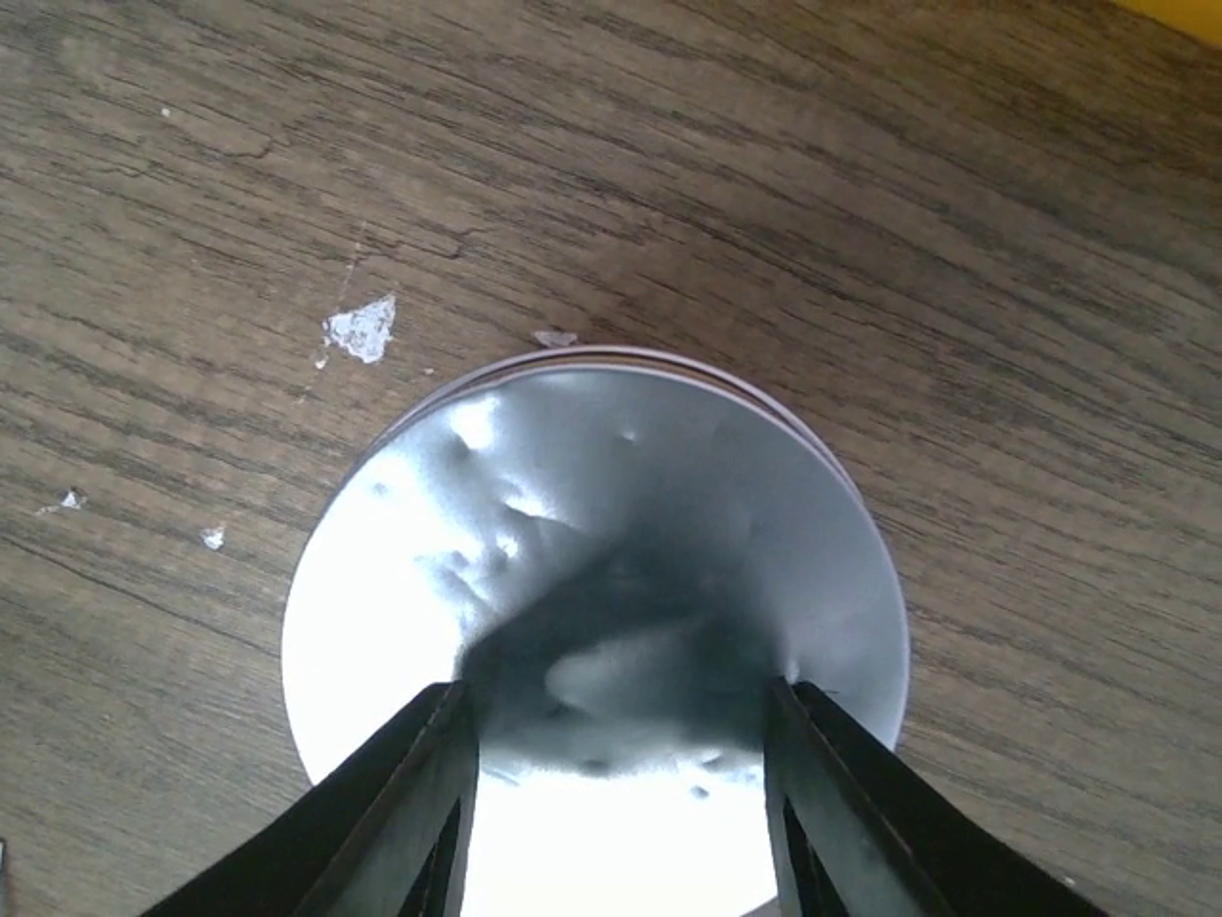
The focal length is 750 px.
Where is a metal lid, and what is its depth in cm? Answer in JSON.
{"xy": [600, 533], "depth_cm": 9.3}
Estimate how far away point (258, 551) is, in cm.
16.9
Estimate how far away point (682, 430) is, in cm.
9.0
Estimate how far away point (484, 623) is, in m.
0.10
